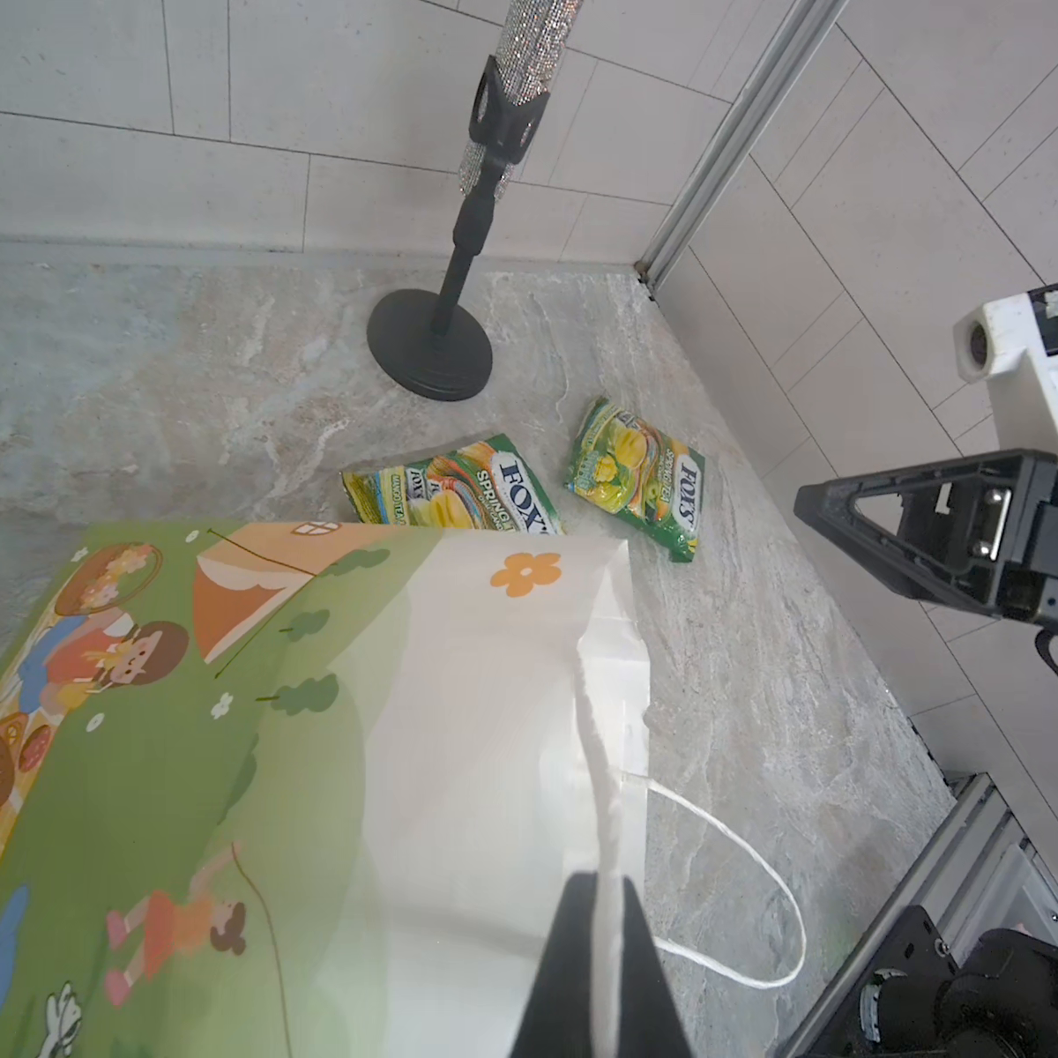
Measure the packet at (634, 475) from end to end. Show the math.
Actual span: about 14.5 cm
Endpoints: (576, 440), (698, 514)
Span in the image = sqrt((698 - 576)^2 + (514 - 440)^2) = 143 px
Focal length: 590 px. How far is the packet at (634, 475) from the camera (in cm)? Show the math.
Depth = focal length * actual span / span in the image = 590 * 14.5 / 143 = 59.8 cm
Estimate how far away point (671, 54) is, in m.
0.578
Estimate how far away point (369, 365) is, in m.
0.498
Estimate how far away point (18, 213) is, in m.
0.413
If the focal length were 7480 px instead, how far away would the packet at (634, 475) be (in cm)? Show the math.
Depth = focal length * actual span / span in the image = 7480 * 14.5 / 143 = 758.5 cm
